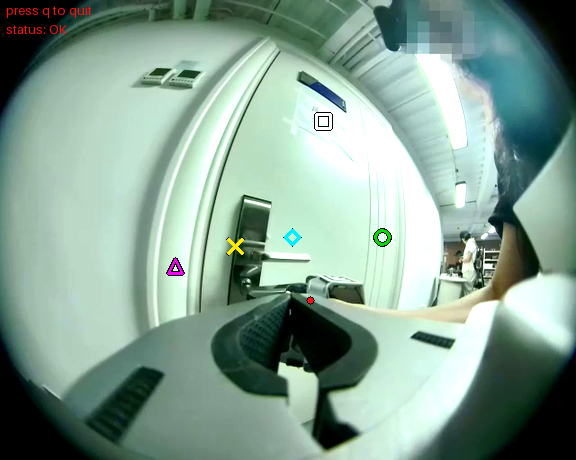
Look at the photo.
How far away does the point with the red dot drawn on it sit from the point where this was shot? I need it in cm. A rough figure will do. Maybe 9 cm.
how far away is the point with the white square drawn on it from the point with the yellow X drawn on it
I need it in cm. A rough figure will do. Close to 58 cm.
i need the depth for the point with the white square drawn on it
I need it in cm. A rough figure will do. 47 cm from the camera.
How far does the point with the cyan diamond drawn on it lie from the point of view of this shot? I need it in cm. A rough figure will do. I'd say 37 cm.
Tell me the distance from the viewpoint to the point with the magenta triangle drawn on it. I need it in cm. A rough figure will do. Roughly 23 cm from the viewpoint.
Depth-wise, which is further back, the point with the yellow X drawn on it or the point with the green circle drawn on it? The point with the green circle drawn on it is farther.
